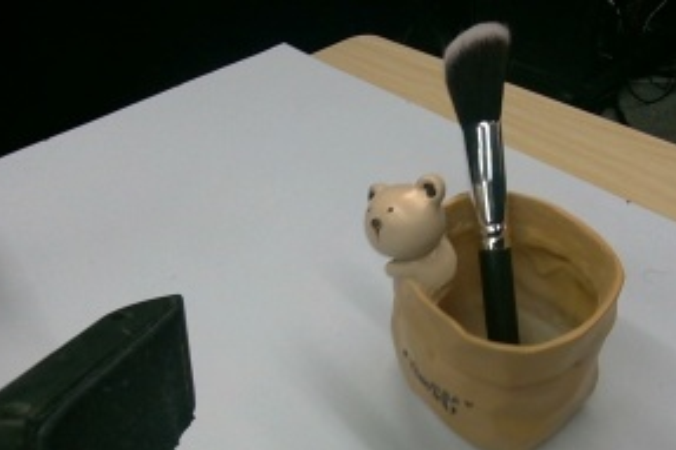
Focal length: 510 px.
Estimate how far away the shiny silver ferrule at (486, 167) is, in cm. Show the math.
Real span ≈ 4.4 cm
Opposite edges: (481, 124), (497, 247)
Apparent span = √((497 - 481)² + (247 - 124)²) = 124 px
Depth = focal length · real span / apparent span = 510 · 4.4 / 124 = 18.1 cm
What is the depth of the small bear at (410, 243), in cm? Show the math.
Real span ≈ 3.1 cm
Opposite edges: (401, 184), (416, 279)
Apparent span = √((416 - 401)² + (279 - 184)²) = 96 px
Depth = focal length · real span / apparent span = 510 · 3.1 / 96 = 16.5 cm
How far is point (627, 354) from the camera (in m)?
0.230
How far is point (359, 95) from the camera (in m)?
0.437
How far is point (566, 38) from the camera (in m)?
1.451
